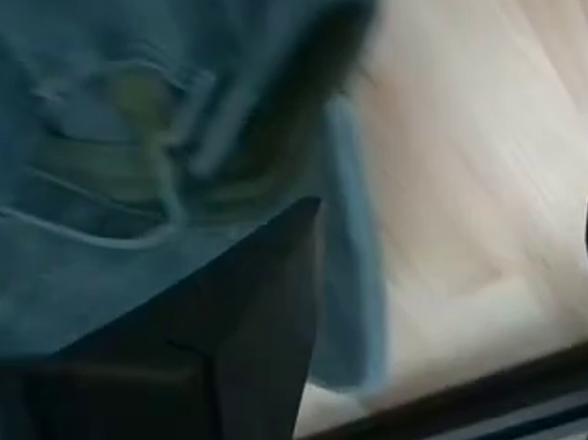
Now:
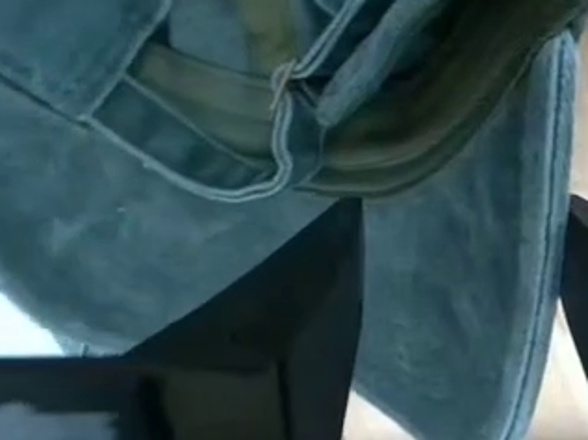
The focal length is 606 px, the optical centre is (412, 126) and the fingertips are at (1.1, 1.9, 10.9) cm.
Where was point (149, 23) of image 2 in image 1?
[39, 122]
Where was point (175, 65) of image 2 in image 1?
[69, 150]
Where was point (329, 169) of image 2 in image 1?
[213, 206]
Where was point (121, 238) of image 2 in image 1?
[51, 299]
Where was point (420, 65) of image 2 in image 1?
[260, 127]
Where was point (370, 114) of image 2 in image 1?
[232, 162]
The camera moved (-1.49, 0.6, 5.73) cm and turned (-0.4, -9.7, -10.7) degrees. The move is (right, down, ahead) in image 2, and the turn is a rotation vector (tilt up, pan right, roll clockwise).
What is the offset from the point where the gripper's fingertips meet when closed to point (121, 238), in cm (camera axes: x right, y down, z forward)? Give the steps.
Same point in image 1: (51, 299)
Lens distortion: small, but the parallax is too slight for a reliable depth
Depth ≈ 15.9 cm
Right of the camera = (x - centre x) × depth / focal length = (121 - 412) × 15.9 / 606 = -7.6 cm
Down from the camera = (y - centre y) × depth / focal length = (238 - 126) × 15.9 / 606 = 2.9 cm
From the fingertips = (right, down, depth) - fingertips = (-7.6, 2.9, 15.9) - (1.1, 1.9, 10.9) = (-8.7, 1.0, 5.0) cm
Is that point where the fingertips would close? no
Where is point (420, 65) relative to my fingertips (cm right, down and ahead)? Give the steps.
Same point in image 1: (260, 127)
Lens distortion: small
Without the rotation = (260, 127) rotated by (0.4, 9.7, 10.7) degrees = (368, 105)
Disparity in x = 368 - 420 = -52 px
Pixels from centre = 368 - 412 = -44 px
Depth = (focal length × move right - pixels from centre × move ahead) / disparity = (606 × (-1.49) - (-44) × 5.73) / (-52) = (-902.94 - (-252.12)) / (-52) = -650.82 / (-52) = 12.5 cm
Right of the camera = (x - centre x) × depth / focal length = (420 - 412) × 12.5 / 606 = 0.2 cm
Down from the camera = (y - centre y) × depth / focal length = (65 - 126) × 12.5 / 606 = -1.3 cm
From the fingertips = (right, down, depth) - fingertips = (0.2, -1.3, 12.5) - (1.1, 1.9, 10.9) = (-0.9, -3.2, 1.6) cm
Is that point where the fingertips would close? no
